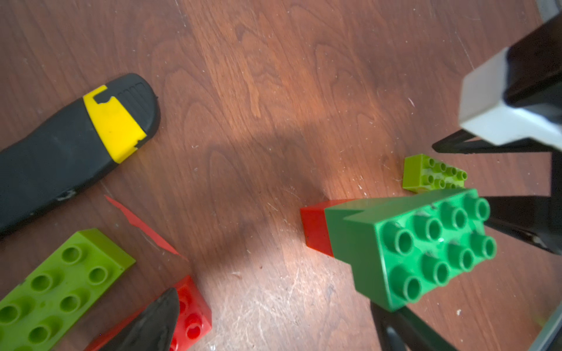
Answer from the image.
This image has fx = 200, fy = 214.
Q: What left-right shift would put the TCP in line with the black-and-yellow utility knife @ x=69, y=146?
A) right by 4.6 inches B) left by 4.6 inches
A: B
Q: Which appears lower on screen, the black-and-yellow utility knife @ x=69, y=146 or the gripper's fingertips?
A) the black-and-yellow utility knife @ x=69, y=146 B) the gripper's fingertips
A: B
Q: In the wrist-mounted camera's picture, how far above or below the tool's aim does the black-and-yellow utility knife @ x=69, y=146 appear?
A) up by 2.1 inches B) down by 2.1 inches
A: A
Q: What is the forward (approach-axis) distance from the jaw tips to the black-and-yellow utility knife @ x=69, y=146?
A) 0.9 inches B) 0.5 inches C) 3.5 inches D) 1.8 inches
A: D
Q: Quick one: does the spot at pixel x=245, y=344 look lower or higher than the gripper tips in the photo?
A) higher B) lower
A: B
